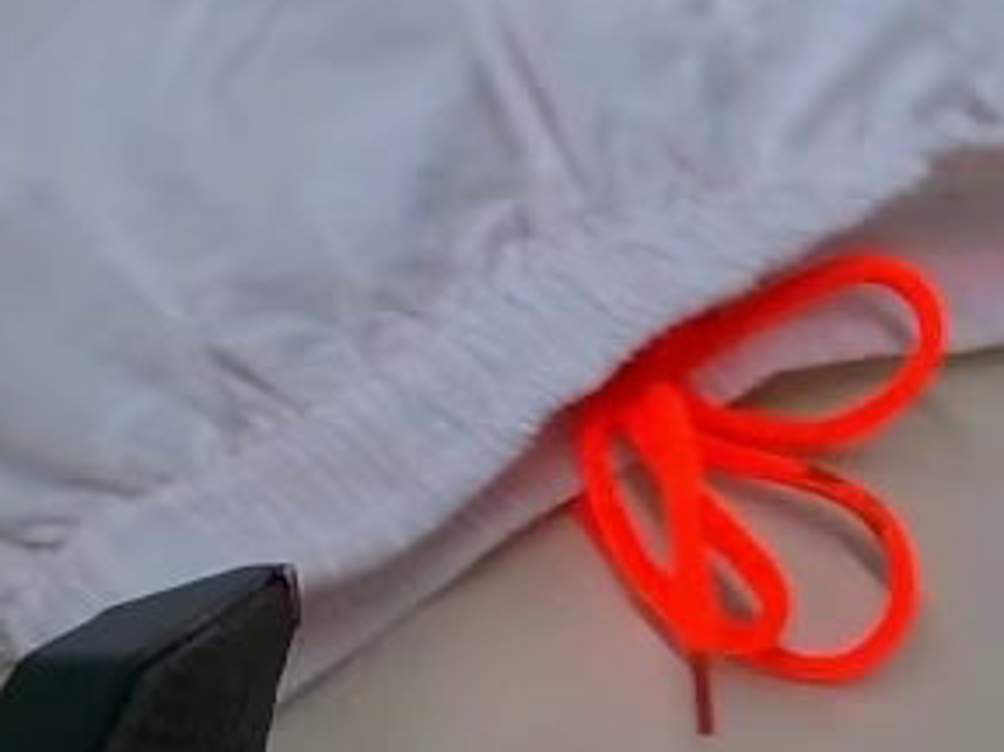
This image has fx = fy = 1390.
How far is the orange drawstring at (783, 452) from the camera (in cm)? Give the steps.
True span: about 6.0 cm
Edge pixels: (716, 308), (882, 663)
Apparent span = sqrt((882 - 716)^2 + (663 - 308)^2) = 392 px
Depth = focal length * true span / apparent span = 1390 * 6.0 / 392 = 21.3 cm
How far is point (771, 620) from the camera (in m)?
0.197
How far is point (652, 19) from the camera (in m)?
0.242
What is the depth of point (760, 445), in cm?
21.8
